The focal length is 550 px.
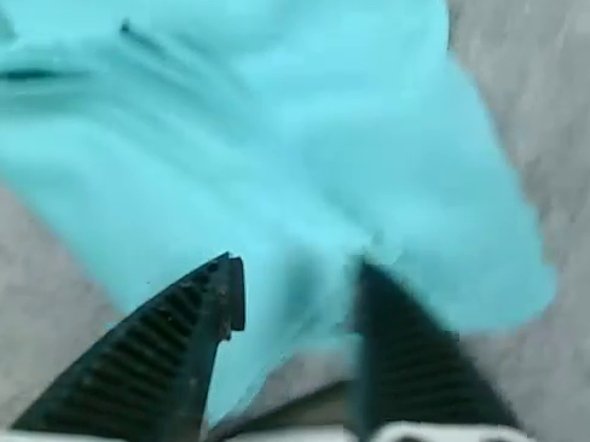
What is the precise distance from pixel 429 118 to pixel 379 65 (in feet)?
0.077

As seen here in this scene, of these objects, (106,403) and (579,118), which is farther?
(579,118)

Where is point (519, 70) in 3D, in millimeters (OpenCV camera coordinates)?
(66, -45, 163)

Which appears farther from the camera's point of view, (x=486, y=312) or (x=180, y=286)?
(x=486, y=312)

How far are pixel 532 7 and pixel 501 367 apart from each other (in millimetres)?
134

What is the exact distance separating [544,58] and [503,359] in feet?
0.376

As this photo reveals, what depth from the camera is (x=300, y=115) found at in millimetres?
163

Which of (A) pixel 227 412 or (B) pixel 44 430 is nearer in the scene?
(B) pixel 44 430

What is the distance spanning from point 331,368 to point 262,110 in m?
0.105

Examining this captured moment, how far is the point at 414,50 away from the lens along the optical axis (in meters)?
0.157

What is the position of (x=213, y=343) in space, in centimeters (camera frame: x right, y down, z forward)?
(-1.7, 2.5, 11.2)

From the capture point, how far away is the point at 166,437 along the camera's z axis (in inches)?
3.24

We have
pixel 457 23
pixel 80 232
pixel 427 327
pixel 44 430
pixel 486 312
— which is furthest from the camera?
pixel 486 312

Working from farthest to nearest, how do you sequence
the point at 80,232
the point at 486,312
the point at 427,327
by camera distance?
the point at 486,312, the point at 80,232, the point at 427,327

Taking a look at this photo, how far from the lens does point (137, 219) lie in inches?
6.88

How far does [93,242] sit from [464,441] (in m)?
0.136

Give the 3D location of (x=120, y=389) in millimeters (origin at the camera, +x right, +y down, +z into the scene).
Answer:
(-28, 27, 89)

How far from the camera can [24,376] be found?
0.205 metres

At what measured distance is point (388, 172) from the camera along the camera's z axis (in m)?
0.175

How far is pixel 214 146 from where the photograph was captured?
167mm

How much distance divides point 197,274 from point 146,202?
0.058 meters

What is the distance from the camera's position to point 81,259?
0.182 m

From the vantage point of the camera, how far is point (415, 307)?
0.375 ft
